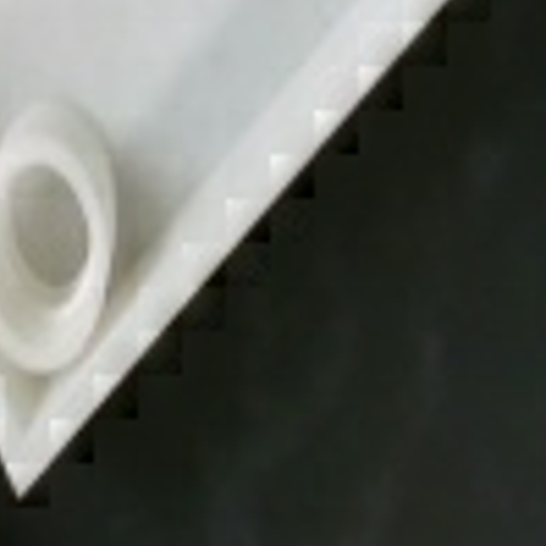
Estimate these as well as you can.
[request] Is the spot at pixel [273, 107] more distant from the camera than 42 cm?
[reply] No.
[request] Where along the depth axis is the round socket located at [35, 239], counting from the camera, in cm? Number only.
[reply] 22.3
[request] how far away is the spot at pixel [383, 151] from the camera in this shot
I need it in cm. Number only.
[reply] 23.4
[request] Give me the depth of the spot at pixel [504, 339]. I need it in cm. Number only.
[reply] 24.6
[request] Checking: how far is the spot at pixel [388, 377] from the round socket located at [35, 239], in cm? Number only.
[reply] 9.8
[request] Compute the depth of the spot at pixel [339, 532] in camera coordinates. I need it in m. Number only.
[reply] 0.250
